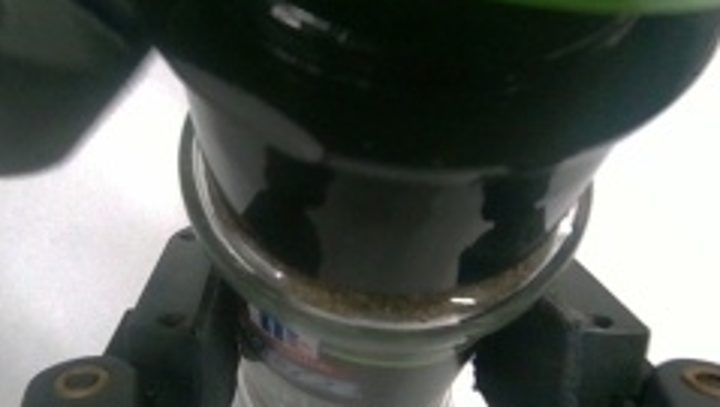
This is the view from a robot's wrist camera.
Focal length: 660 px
The depth of the surface at (399,396) exceeds that of the cap at (414,55) by 3.2 cm.
The image puts the surface at (489,164) at a depth of 3.8 cm.
The real-world distance between the surface at (399,396) and the cap at (414,55) is approximately 4.4 cm.
In this photo, of the surface at (82,384) and the surface at (158,191), the one closer to the camera is the surface at (82,384).
Taking depth into account, the surface at (185,284) and the surface at (125,173) are 8.6 cm apart.
